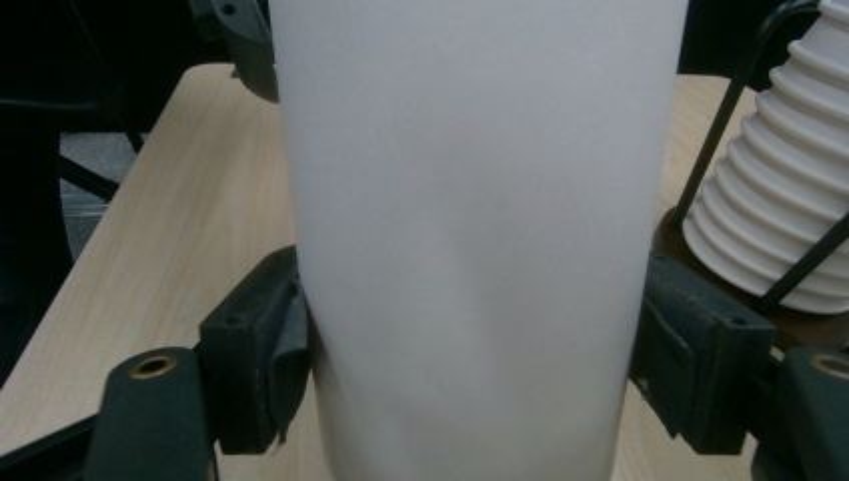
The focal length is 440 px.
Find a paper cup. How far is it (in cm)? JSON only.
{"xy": [471, 231], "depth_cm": 5.7}
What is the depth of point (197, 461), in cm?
4.6
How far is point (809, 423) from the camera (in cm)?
5.1
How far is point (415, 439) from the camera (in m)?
0.068
